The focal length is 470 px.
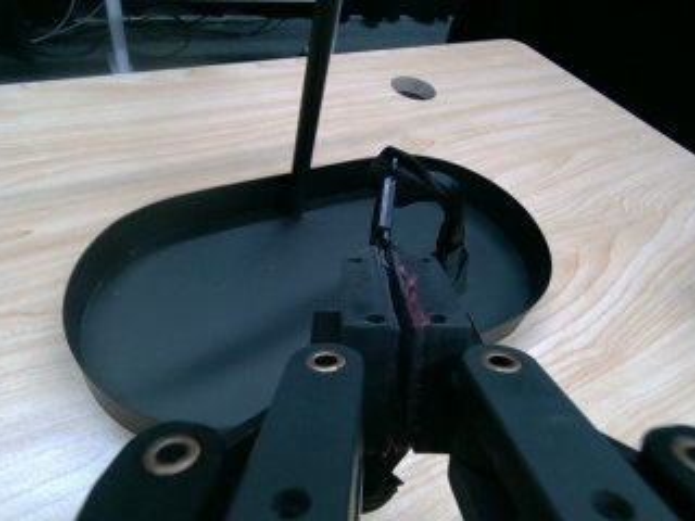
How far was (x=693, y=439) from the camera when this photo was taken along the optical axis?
0.057 metres

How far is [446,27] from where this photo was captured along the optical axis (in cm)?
232.6

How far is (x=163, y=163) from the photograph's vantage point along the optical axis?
0.347 metres

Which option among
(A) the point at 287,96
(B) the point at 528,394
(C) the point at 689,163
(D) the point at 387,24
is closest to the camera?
(B) the point at 528,394

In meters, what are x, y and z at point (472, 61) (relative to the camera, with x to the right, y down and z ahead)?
(0.152, -0.243, 0.578)

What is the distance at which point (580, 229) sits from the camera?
391 millimetres

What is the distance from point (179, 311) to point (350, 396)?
221 mm

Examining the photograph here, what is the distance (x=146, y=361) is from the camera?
9.49 inches

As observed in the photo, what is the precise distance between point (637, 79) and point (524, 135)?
741 millimetres

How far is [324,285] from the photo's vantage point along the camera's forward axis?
0.975ft

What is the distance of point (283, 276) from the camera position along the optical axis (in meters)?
0.295

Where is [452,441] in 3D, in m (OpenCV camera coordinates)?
(0.018, 0.031, 0.082)

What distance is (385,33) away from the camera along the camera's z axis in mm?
2142

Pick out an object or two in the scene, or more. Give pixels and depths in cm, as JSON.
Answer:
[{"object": "black oval tray", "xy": [150, 359], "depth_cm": 24.2}, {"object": "thin black post", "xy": [313, 98], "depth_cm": 26.0}]

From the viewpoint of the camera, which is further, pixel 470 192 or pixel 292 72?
pixel 292 72

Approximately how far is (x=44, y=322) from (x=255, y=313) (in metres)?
0.110

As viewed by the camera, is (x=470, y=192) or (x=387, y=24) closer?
(x=470, y=192)

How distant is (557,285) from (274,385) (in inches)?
8.49
